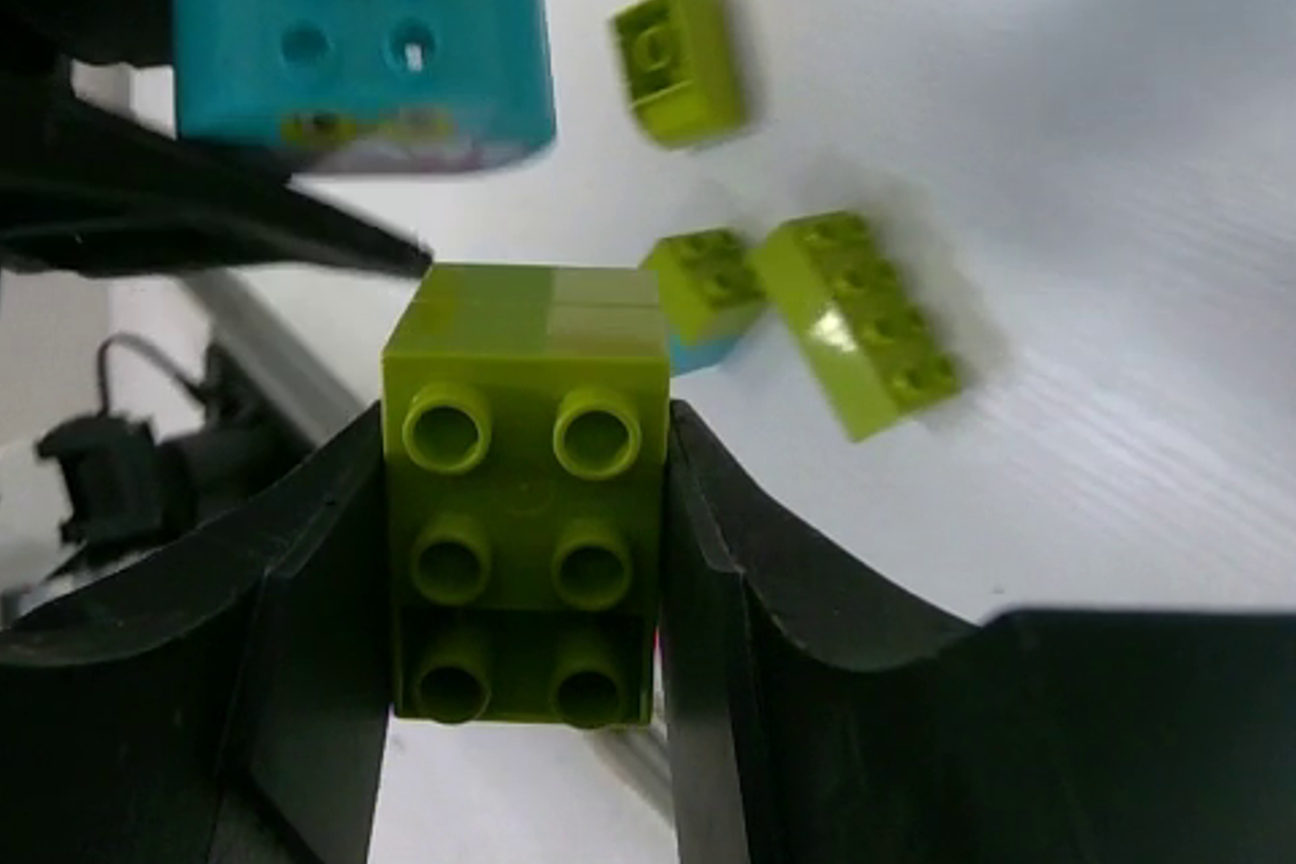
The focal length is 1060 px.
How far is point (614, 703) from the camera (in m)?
0.12
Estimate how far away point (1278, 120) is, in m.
0.23
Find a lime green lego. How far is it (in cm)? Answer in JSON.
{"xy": [870, 352], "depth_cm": 28.9}
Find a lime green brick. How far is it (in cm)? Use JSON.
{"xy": [673, 36], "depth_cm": 34.0}
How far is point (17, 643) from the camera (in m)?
0.06
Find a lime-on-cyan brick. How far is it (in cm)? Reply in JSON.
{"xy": [708, 290], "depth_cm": 33.4}
